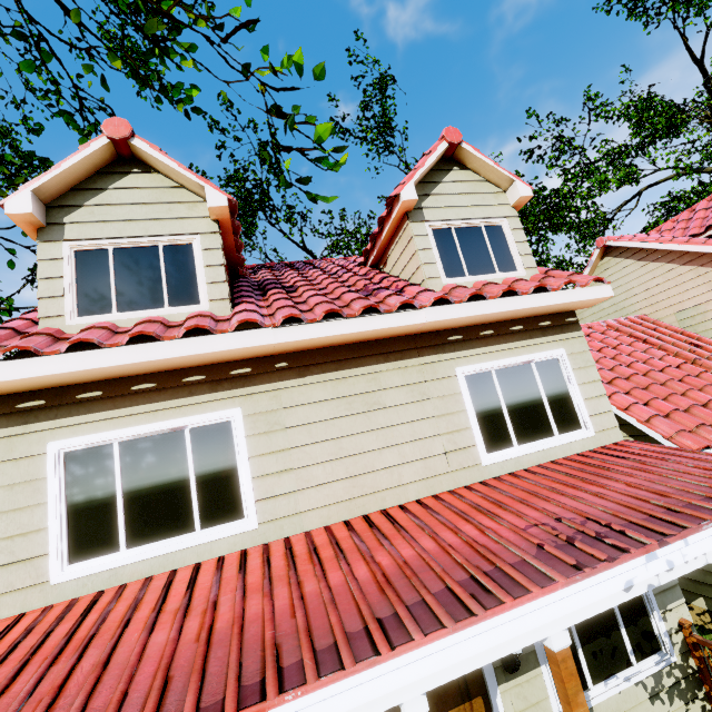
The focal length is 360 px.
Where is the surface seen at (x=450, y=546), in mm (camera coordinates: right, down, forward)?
(878, 1783, 3326)

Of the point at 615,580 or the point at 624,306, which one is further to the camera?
the point at 624,306

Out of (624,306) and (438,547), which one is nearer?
(438,547)

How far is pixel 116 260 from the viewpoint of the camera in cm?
455

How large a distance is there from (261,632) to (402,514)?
2.01 meters

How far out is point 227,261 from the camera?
5.68 m

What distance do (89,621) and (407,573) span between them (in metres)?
2.82

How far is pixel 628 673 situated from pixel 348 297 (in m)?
6.11

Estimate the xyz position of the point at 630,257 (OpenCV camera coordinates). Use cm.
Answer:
(909, -326, 1180)

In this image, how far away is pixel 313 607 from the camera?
282 centimetres

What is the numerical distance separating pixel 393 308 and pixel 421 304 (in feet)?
1.39

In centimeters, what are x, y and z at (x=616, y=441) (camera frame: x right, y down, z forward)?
(401, 131, 548)

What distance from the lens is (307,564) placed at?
11.3 feet

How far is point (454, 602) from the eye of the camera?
8.61 feet

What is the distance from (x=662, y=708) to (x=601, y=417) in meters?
3.67

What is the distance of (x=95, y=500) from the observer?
151 inches

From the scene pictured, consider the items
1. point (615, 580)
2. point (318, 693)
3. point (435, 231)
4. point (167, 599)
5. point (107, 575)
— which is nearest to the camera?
point (318, 693)

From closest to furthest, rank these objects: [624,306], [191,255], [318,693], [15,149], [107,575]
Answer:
[318,693] < [107,575] < [191,255] < [624,306] < [15,149]

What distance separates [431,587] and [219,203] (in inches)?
195

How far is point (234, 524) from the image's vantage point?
404 cm

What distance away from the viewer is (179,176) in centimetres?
482

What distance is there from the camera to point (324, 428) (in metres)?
4.53

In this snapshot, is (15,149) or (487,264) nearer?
(487,264)
